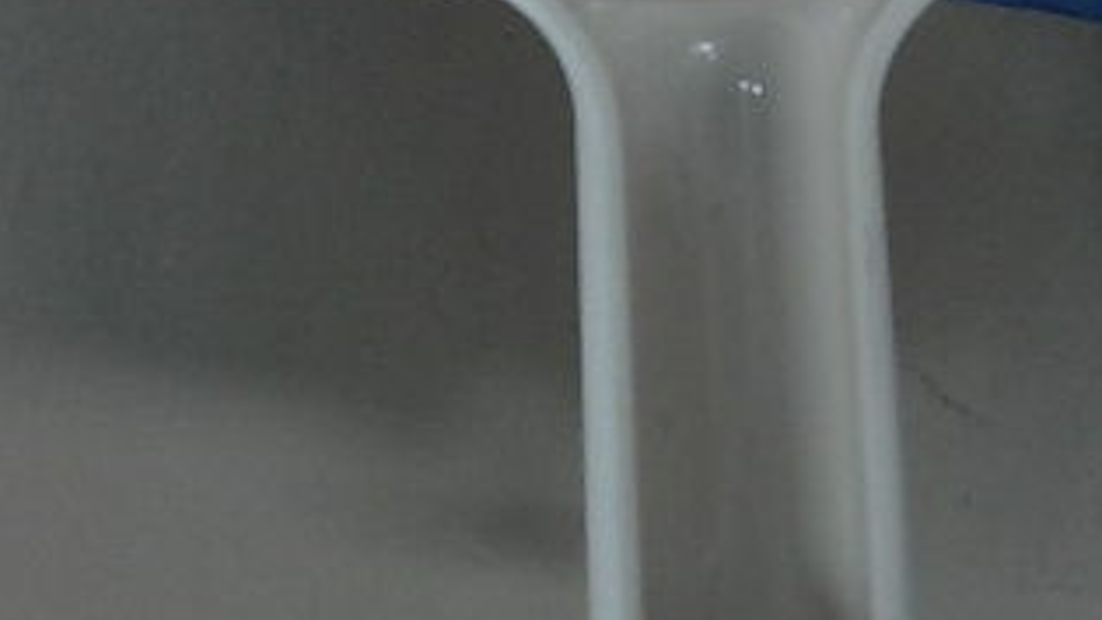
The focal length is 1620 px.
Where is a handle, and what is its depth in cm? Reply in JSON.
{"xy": [746, 555], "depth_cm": 15.8}
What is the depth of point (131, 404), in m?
0.265
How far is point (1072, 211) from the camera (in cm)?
26.0
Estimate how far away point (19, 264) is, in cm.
26.2
